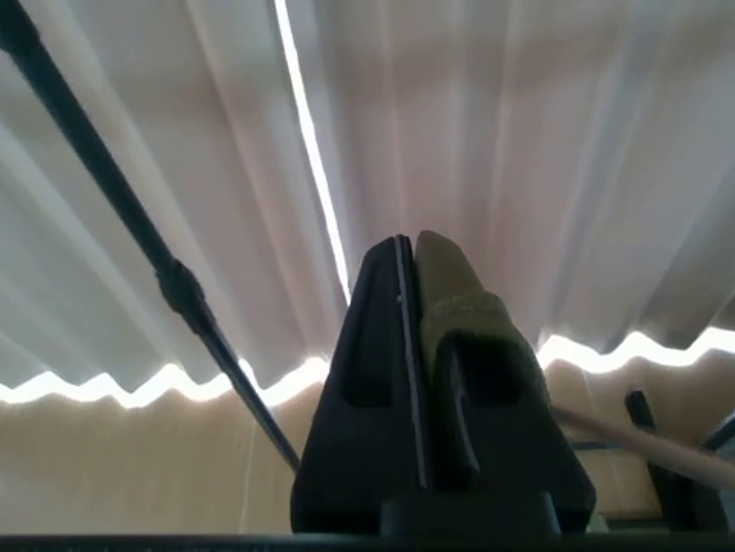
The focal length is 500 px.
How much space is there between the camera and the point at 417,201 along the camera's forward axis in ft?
2.405

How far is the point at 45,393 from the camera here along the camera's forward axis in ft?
4.339

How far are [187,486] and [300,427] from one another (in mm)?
290

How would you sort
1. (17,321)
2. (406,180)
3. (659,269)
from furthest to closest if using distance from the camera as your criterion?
(17,321) > (659,269) > (406,180)

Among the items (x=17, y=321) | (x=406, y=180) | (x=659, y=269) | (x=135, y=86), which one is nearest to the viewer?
(x=135, y=86)

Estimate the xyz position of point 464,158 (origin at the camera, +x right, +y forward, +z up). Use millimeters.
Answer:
(131, 667, 157)

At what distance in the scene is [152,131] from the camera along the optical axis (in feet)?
2.067

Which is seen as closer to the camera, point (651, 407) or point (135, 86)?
point (135, 86)

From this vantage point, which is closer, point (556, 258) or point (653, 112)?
point (653, 112)

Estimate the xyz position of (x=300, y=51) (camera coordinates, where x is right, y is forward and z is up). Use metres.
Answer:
(-0.074, 0.551, 0.249)

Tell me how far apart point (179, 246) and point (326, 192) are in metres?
0.282

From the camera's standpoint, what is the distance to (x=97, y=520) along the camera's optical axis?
1128 mm

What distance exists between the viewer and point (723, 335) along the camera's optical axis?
99.1cm

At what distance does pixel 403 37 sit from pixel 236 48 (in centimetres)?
18.8

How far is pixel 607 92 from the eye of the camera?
1.935 ft

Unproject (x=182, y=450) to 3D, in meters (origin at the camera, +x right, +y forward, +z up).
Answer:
(-0.447, 1.204, -0.422)

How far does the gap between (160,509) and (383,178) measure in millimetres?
937

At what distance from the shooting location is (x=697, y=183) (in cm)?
69.4

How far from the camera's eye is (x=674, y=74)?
56.9 centimetres

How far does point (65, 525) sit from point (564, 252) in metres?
1.227

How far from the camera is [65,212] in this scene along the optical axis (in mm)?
768

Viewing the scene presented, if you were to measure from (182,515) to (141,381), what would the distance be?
339 mm

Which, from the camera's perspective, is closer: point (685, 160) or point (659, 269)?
point (685, 160)
